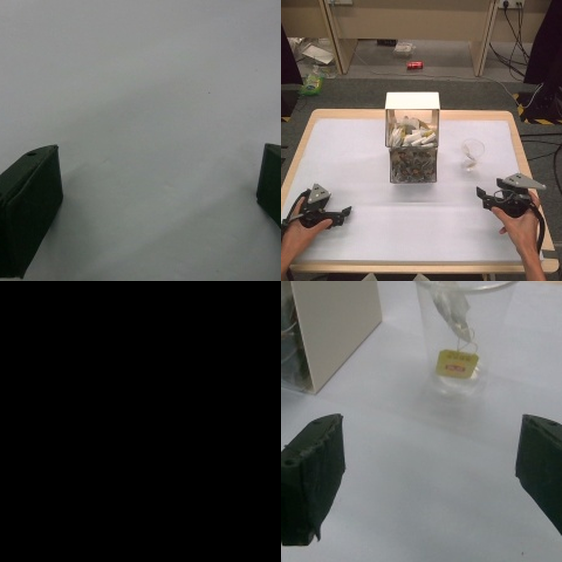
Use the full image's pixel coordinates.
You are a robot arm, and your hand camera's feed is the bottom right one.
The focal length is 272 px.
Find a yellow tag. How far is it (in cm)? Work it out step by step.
Position in the image: (457, 362)
Endpoints: (438, 361), (475, 367)
Size in pixels = sqrt((475 - 438)^2 + (367 - 361)^2) = 37 px
True size ≈ 2.7 cm
Depth = focal length * true size / size in pixels = 272 * 2.7 / 37 = 19.8 cm
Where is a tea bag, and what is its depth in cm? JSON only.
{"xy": [451, 301], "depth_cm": 15.7}
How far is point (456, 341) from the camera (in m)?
0.18
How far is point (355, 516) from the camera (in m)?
0.17
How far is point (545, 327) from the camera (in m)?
0.28
